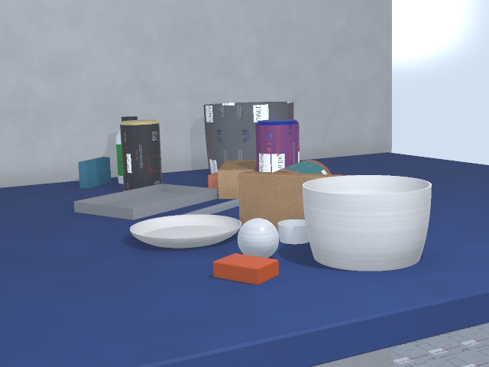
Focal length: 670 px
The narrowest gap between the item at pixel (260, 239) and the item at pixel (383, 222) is 2.9 cm.
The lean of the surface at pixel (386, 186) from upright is 2°.
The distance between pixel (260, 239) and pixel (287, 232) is 8.9 cm.
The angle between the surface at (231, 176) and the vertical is 0°.
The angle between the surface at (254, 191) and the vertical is 0°.
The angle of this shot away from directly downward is 81°.
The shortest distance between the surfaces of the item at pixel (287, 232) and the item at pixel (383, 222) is 2.5 cm.
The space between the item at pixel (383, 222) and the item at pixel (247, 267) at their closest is 5.1 cm.
